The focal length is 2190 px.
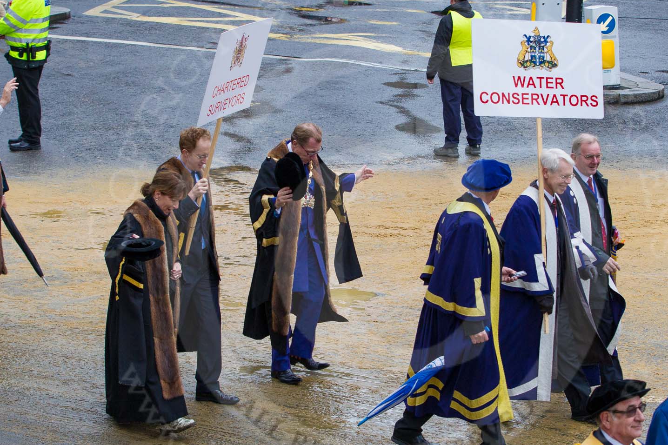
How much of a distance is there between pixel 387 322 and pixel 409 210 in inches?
208

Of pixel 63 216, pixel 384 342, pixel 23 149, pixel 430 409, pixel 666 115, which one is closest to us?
pixel 430 409

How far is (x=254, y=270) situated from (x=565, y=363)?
240 cm

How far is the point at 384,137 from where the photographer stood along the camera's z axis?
2759 centimetres

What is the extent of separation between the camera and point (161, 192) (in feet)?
41.5

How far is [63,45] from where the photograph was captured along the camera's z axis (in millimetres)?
35129

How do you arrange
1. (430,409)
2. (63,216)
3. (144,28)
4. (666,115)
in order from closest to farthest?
(430,409)
(63,216)
(666,115)
(144,28)

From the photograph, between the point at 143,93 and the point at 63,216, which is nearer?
the point at 63,216

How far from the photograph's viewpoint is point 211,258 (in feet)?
46.1

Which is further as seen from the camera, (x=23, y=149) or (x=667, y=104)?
(x=667, y=104)

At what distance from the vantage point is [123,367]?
12663mm

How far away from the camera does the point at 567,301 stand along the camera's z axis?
1406 cm

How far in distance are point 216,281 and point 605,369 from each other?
2582 millimetres

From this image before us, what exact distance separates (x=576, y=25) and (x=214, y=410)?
11.7ft

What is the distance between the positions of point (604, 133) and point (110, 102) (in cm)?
661

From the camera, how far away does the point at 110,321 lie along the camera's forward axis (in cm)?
1287

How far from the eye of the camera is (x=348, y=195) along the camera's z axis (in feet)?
76.4

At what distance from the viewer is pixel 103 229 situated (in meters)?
20.6

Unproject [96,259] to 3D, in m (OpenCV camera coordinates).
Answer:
(-2.07, 0.32, 19.15)

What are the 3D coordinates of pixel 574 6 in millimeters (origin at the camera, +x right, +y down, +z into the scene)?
(3379, -3043, 30756)

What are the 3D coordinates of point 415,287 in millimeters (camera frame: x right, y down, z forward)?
(690, 547, 18483)

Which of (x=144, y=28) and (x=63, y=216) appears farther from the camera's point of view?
(x=144, y=28)

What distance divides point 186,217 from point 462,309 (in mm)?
2200
